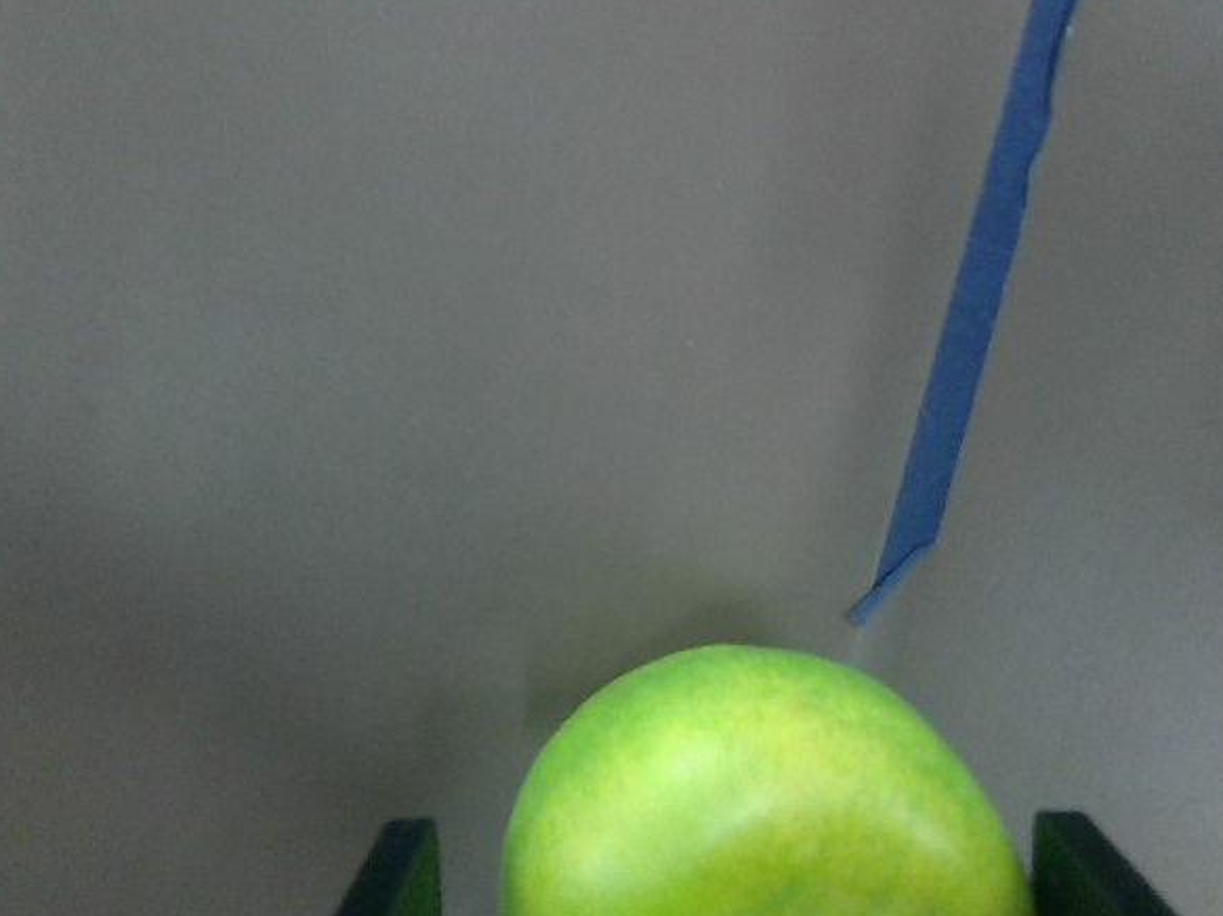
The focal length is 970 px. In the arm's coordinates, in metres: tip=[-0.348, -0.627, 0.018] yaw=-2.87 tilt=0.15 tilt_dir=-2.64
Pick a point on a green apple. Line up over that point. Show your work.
Green apple: at (742, 818)
Going straight down, the gripper lands at: (728, 836)
Offset right in the image ≈ -0.003 m
Offset up in the image ≈ 0.015 m
Image right, in the arm's axes = (cos(yaw), sin(yaw)) = (cos(-2.87), sin(-2.87)) = (-0.963, -0.268)
Image up, in the arm's axes = (-sin(yaw), cos(yaw)) = (0.268, -0.963)
Move = offset right × image right + offset up × image up = -0.003 × (-0.963, -0.268) + 0.015 × (0.268, -0.963) = (0.007, -0.014) m
New position = tip + move = (-0.348, -0.627) + (0.007, -0.014) = (-0.341, -0.641) m
Length of the move = √(0.007² + (-0.014)²) = 0.016 m
Lined up to begin with (within 0.02 m)? 0.016 < 0.02, so yes
